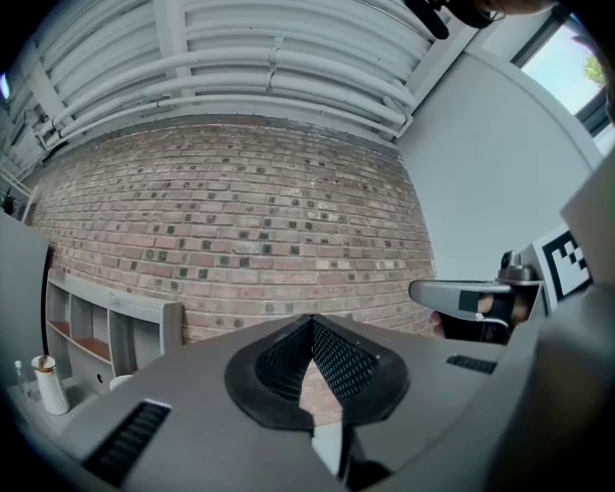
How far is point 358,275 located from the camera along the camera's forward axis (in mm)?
672

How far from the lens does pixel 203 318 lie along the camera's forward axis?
47.0cm

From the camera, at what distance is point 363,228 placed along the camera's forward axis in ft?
2.47

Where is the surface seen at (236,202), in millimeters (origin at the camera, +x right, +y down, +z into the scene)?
(-317, -192, 627)

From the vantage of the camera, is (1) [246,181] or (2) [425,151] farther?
(2) [425,151]

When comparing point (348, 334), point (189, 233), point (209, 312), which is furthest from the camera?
point (189, 233)

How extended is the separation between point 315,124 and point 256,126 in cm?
43.5

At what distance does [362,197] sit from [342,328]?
2.806ft

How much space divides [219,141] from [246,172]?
0.32 m

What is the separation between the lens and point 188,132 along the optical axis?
67.3 centimetres

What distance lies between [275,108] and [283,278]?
1190 mm

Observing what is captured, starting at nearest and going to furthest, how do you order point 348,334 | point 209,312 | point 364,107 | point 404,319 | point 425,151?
point 348,334 < point 209,312 < point 404,319 < point 364,107 < point 425,151

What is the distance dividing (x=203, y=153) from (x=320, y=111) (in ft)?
2.81

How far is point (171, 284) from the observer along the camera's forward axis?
18.44 inches

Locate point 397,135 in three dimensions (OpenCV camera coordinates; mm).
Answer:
(722, -889, 943)

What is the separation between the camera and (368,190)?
85.1 centimetres

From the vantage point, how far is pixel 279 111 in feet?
2.92

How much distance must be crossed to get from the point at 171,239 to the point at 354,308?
0.84 metres

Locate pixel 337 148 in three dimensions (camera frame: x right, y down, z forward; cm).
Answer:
(20.1, -65.7, 90.5)

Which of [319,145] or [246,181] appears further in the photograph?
[319,145]

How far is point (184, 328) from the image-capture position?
438mm

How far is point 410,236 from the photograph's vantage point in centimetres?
83.6

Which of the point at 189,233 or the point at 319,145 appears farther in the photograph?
the point at 319,145
